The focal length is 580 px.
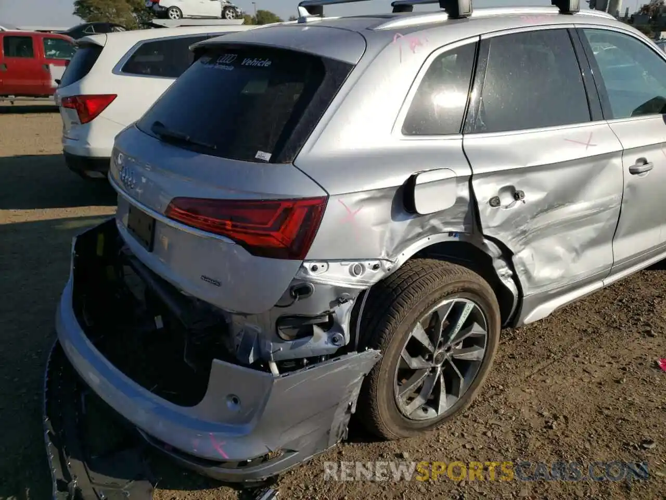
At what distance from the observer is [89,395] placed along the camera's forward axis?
9.38 ft

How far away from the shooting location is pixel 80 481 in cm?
223

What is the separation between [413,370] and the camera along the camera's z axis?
2.65 metres

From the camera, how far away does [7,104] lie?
1634 cm

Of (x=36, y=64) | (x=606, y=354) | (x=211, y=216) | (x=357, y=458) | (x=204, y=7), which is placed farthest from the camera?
(x=204, y=7)

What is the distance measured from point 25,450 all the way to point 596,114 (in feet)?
11.2

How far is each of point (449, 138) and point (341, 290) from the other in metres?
0.87

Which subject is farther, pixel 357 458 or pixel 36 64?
pixel 36 64

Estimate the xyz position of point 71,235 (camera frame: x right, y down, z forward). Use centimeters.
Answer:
(-250, -14, 548)

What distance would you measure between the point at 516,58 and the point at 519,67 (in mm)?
48

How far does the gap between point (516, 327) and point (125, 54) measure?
5.32 m

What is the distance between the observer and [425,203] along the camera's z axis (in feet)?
7.73

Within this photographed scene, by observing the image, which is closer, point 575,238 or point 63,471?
point 63,471

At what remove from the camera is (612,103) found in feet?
10.8

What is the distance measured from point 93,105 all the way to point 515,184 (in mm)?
5031

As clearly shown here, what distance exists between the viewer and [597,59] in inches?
128

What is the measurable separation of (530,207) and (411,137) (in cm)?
75

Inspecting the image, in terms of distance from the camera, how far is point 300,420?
220 cm

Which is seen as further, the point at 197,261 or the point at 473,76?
the point at 473,76

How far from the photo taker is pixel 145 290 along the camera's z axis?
287 centimetres

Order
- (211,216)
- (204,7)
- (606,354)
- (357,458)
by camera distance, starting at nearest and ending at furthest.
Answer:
(211,216) < (357,458) < (606,354) < (204,7)

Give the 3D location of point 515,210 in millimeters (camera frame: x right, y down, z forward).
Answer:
(858, -187, 2709)

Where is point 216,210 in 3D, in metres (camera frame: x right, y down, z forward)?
(-0.43, -0.15, 2.15)
